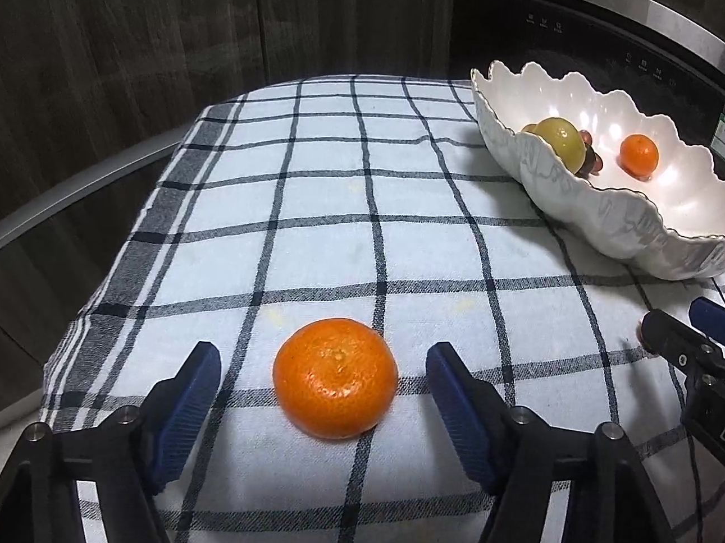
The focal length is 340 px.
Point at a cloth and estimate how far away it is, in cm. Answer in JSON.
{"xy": [359, 197], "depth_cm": 22.2}
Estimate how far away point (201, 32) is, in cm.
37.1
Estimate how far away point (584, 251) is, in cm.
18.1
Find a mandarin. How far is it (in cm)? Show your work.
Pixel: (334, 369)
Endpoints: (280, 406), (390, 351)
Apparent size = √((390 − 280)² + (406 − 351)²) = 123 px
True size ≈ 4.2 cm
Depth = focal length × true size ÷ apparent size = 340 × 4.2 ÷ 123 = 11.6 cm
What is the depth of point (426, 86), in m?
0.378
